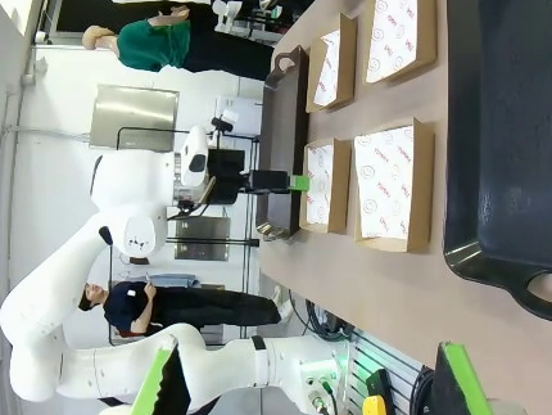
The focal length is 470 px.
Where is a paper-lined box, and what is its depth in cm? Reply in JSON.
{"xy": [327, 157], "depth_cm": 72.0}
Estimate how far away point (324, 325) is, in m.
1.019
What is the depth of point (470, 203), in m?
0.407
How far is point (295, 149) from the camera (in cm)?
87.4
